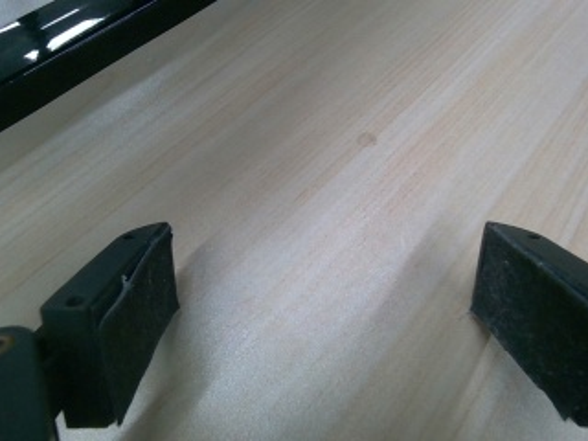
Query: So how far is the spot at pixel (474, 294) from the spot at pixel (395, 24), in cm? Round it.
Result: 12
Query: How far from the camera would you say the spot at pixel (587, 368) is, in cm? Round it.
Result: 6
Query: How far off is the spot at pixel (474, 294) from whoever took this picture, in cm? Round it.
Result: 10
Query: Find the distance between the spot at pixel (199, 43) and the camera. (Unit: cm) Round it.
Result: 15
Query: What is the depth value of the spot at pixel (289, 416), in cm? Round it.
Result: 9
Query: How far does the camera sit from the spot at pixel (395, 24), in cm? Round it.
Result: 16
